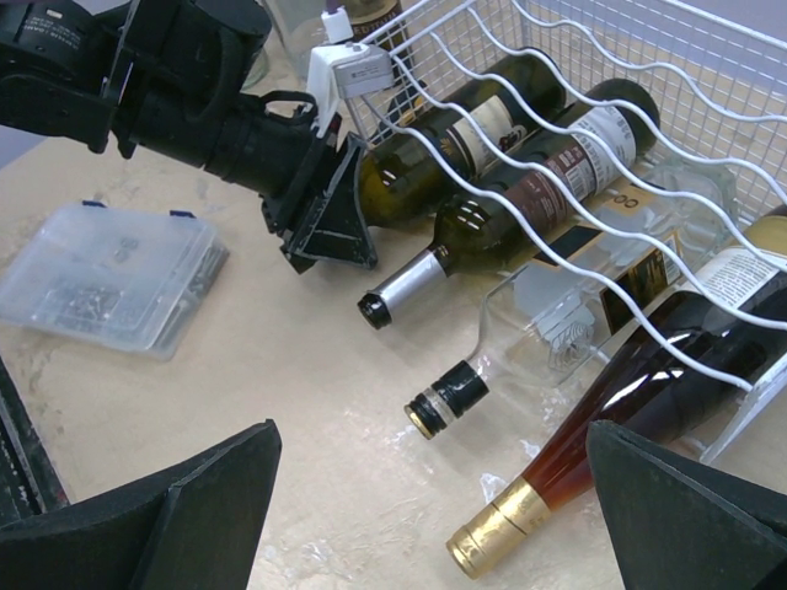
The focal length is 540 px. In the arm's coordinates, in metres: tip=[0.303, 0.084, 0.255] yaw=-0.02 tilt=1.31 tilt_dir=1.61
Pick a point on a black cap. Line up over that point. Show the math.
Black cap: at (371, 304)
Going straight down, the gripper lands at: (500, 545)
Gap right in the image ≈ -0.083 m
Gap up in the image ≈ 0.167 m
Image right, in the arm's axes = (cos(yaw), sin(yaw)) = (cos(-0.02), sin(-0.02)) = (1.000, -0.020)
Image up, in the arm's axes = (-sin(yaw), cos(yaw)) = (0.020, 1.000)
Move = gap right × image right + gap up × image up = -0.083 × (1.000, -0.020) + 0.167 × (0.020, 1.000) = (-0.080, 0.169) m
New position = tip + move = (0.303, 0.084) + (-0.080, 0.169) = (0.223, 0.253) m
Distance to move = √((-0.080)² + 0.169²) = 0.187 m
Already lined up (within 0.02 m)? 0.187 ≥ 0.02, so no
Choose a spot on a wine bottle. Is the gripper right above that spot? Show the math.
Wine bottle: at (545, 322)
Going straight down, the gripper lands at: (500, 545)
Gap right in the image ≈ 0.041 m
Gap up in the image ≈ 0.128 m
Image right, in the arm's axes = (cos(yaw), sin(yaw)) = (cos(-0.02), sin(-0.02)) = (1.000, -0.020)
Image up, in the arm's axes = (-sin(yaw), cos(yaw)) = (0.020, 1.000)
Move = gap right × image right + gap up × image up = 0.041 × (1.000, -0.020) + 0.128 × (0.020, 1.000) = (0.044, 0.127) m
New position = tip + move = (0.303, 0.084) + (0.044, 0.127) = (0.347, 0.211) m
Distance to move = √(0.044² + 0.127²) = 0.134 m
Lined up (within 0.02 m)? 0.134 ≥ 0.02, so no
